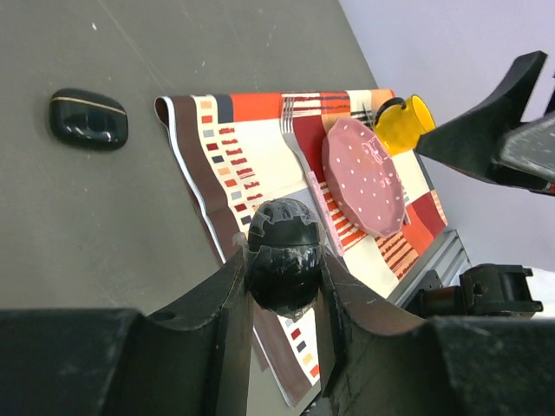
**depth from camera for the pink plate at (364,178)**
Roughly 53.3 cm.

**Is the camera more than 50 cm away from pixel (29,92)?**
No.

**Please estimate how far pixel (140,131) lies from pixel (189,138).**
Roughly 4.7 cm.

**Of the two, pixel (140,131) and pixel (354,85), which is closest to the camera?**
Pixel (140,131).

**Let me know the depth of pixel (295,88).**
Roughly 49.8 cm.

**Compared with pixel (189,138), is pixel (309,257) closer to the camera?**
Yes.

**How far is pixel (343,131) from where the picture was taken?**
Roughly 52.7 cm.

